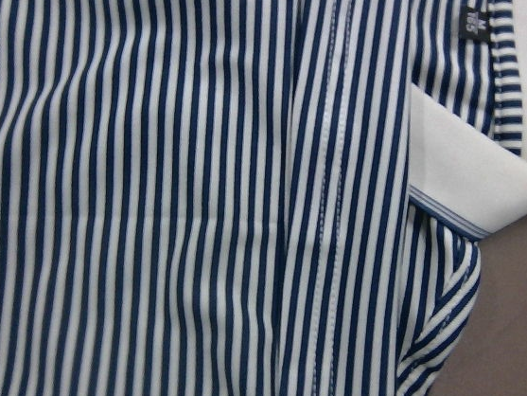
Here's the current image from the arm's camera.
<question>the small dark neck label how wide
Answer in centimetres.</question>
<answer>1.2 cm.</answer>
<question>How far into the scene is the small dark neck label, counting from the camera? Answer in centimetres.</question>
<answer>18.5 cm.</answer>
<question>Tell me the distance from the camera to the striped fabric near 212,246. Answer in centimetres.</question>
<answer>16.5 cm.</answer>
